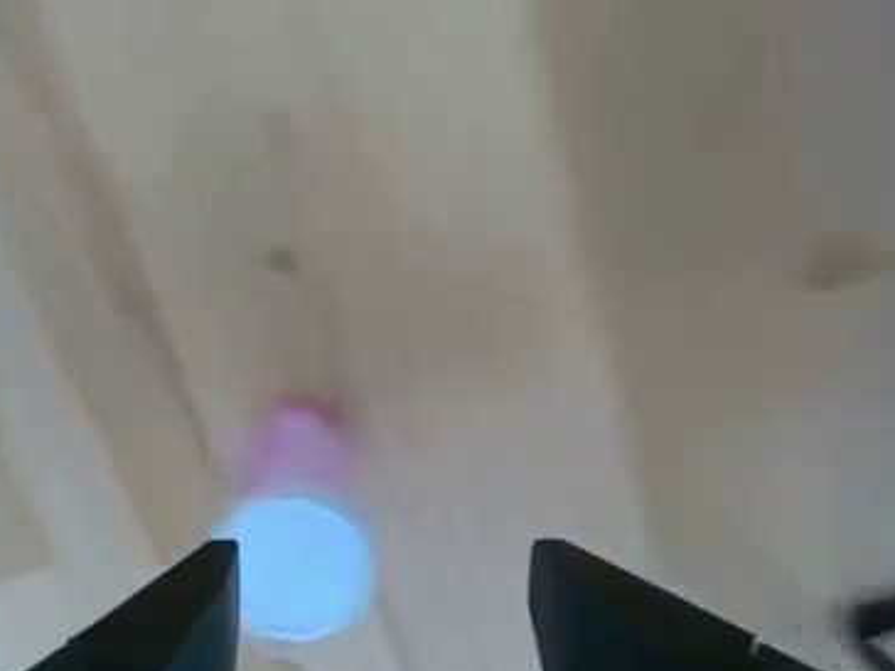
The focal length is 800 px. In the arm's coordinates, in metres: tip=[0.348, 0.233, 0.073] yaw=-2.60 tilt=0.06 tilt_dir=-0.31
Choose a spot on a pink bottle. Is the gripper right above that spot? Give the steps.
Pink bottle: at (298, 549)
Where the gripper would land: (388, 409)
Error right in the picture ≈ -0.016 m
Error up in the picture ≈ -0.007 m
Picture right, in the arm's axes = (cos(yaw), sin(yaw)) = (cos(-2.60), sin(-2.60)) = (-0.857, -0.516)
Picture up, in the arm's axes = (-sin(yaw), cos(yaw)) = (0.516, -0.857)
Move = error right * picture right + error up * picture up = -0.016 * (-0.857, -0.516) + (-0.007) * (0.516, -0.857) = (0.010, 0.014) m
Target = tip + move = (0.348, 0.233) + (0.010, 0.014) = (0.358, 0.247) m
Length of the move = sqrt(0.010^2 + 0.014^2) = 0.017 m
Lined up (within 0.02 m)? 0.017 < 0.02, so yes
